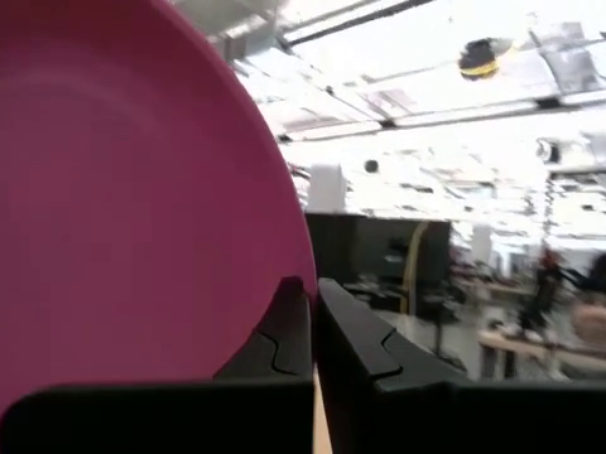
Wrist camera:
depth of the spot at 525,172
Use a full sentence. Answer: The z-distance from the camera to the spot at 525,172 is 4091 mm.
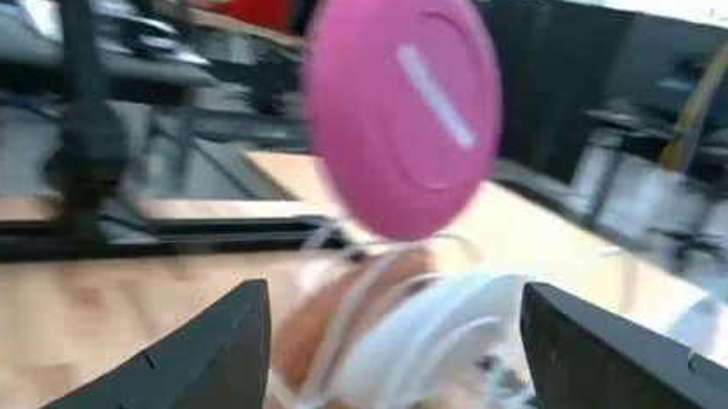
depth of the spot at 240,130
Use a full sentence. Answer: The z-distance from the camera to the spot at 240,130 is 3281 mm.
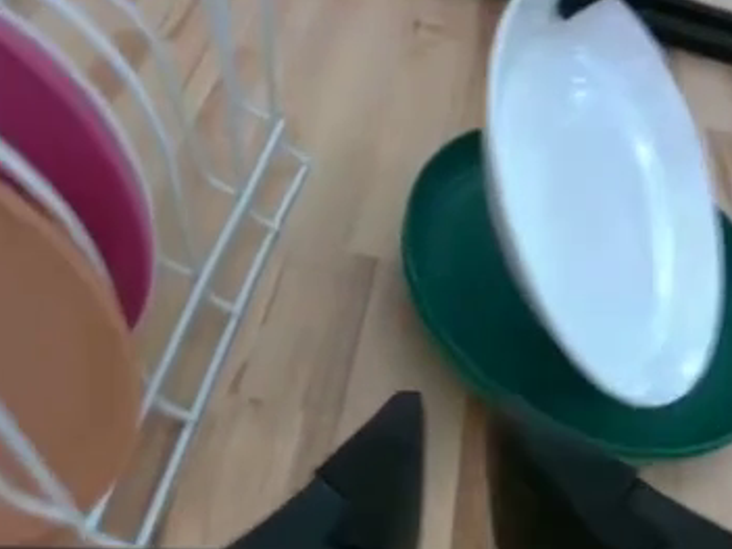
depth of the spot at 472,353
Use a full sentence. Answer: The z-distance from the camera to the spot at 472,353 is 385 mm.
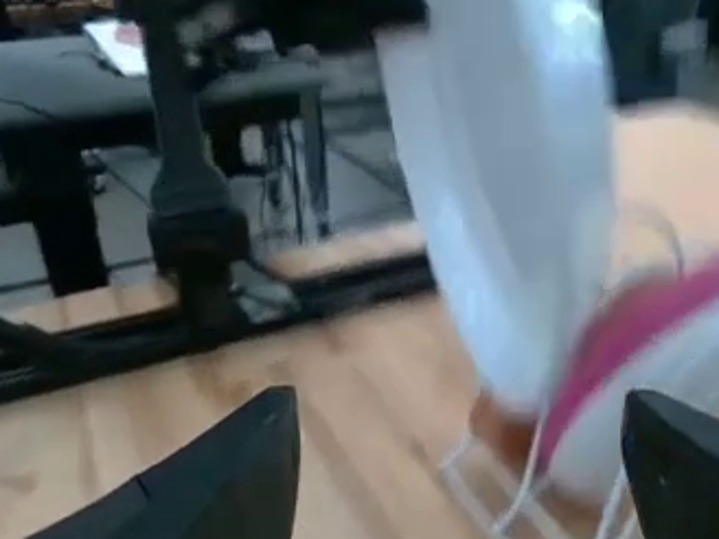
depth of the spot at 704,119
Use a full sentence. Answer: The z-distance from the camera to the spot at 704,119 is 1406 mm.
